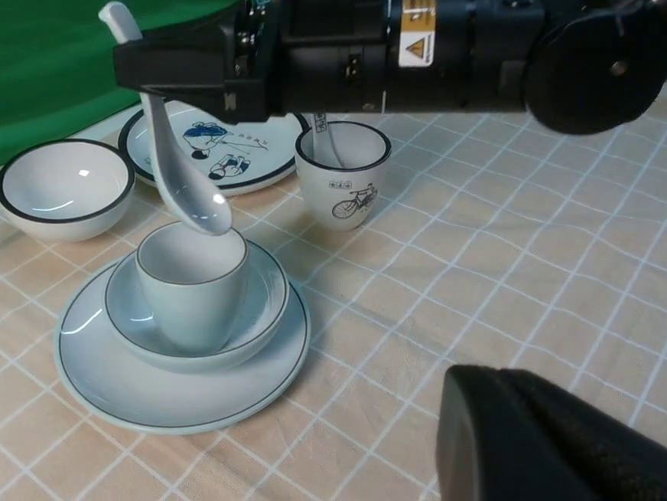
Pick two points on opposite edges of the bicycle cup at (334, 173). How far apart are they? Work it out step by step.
Actual span ≈ 7.2 cm
Opposite edges: (296, 165), (384, 184)
Apparent span = √((384 - 296)² + (184 - 165)²) = 90 px
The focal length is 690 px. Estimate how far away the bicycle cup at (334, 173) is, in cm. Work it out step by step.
Distance from the camera = focal length × actual span / apparent span = 690 × 7.2 / 90 = 55.2 cm
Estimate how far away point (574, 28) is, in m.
0.297
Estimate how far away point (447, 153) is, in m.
0.686
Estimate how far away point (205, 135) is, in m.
0.719
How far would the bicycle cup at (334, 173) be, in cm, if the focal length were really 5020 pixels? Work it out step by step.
Distance from the camera = focal length × actual span / apparent span = 5020 × 7.2 / 90 = 401.6 cm
